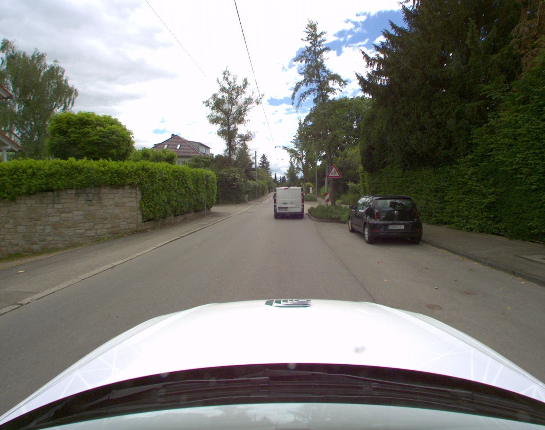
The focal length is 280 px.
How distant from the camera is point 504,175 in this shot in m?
7.28

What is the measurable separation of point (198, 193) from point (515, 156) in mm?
15946

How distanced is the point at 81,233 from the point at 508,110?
13.7 meters

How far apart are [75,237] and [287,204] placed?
10065 millimetres

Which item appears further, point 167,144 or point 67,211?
point 167,144

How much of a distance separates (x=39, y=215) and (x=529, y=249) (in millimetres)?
14123

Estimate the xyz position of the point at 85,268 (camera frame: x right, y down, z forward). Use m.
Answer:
(-4.09, 1.13, 6.47)

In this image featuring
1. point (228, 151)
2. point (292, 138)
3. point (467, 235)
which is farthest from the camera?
point (292, 138)

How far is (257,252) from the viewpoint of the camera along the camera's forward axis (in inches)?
291

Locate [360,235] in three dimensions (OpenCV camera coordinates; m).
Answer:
(3.15, 0.69, 9.98)

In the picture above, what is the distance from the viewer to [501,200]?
24.6 feet

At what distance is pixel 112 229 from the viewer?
1074 cm

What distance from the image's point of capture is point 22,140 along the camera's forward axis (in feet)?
119

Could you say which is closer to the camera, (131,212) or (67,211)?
(67,211)

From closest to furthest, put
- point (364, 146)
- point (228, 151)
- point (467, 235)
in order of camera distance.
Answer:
point (467, 235), point (364, 146), point (228, 151)

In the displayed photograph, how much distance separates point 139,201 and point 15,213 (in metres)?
3.73

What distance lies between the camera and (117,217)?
1083 cm

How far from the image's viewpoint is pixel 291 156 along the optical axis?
4144cm

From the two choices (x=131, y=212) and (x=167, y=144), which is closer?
(x=131, y=212)

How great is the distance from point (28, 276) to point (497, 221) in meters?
11.6

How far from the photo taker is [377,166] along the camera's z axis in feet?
56.5

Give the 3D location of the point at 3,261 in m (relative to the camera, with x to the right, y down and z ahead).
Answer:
(-8.13, 1.35, 9.01)

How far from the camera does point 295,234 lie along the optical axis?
10526mm
